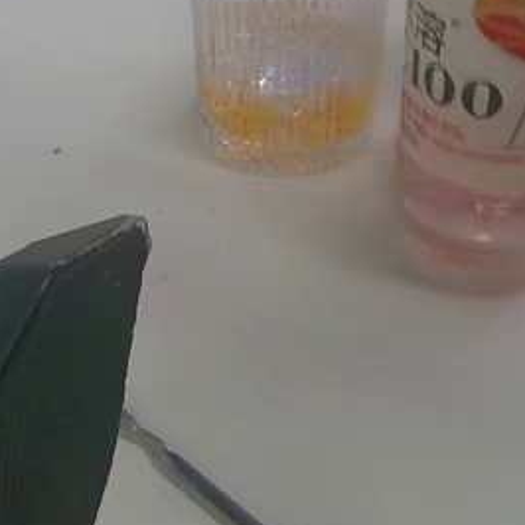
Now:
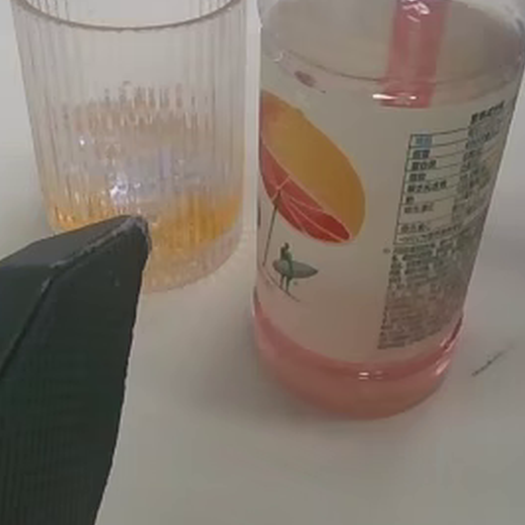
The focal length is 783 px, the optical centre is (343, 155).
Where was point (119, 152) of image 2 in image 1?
[270, 47]
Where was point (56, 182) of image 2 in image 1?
[210, 71]
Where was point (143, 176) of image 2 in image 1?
[289, 70]
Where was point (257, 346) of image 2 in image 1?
[380, 235]
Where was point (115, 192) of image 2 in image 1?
[263, 83]
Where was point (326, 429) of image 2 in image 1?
[438, 313]
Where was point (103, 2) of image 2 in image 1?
out of view
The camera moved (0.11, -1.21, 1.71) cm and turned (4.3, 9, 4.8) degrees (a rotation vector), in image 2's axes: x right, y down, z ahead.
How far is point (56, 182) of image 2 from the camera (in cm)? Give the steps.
Match in image 1: (210, 71)
Lens distortion: small
Corrected for the turn = (210, 71) rotated by (-4.3, -9, -4.8) degrees = (76, 145)
Shift in y = 145 - 182 = -37 px
Pixels from centre = 145 - 155 = -10 px
Depth = (focal length * move down - pixels from centre * move ahead) / shift = (783 * (-1.21) - (-10) * 1.71) / (-37) = (-947.43 - (-17.1)) / (-37) = -930.33 / (-37) = 25.1 cm
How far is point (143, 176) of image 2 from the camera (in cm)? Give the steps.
Match in image 1: (289, 70)
Lens distortion: small
Corrected for the turn = (289, 70) rotated by (-4.3, -9, -4.8) degrees = (159, 138)
Shift in y = 138 - 176 = -38 px
Pixels from centre = 138 - 155 = -17 px
Depth = (focal length * move down - pixels from centre * move ahead) / shift = (783 * (-1.21) - (-17) * 1.71) / (-38) = (-947.43 - (-29.07)) / (-38) = -918.36 / (-38) = 24.2 cm
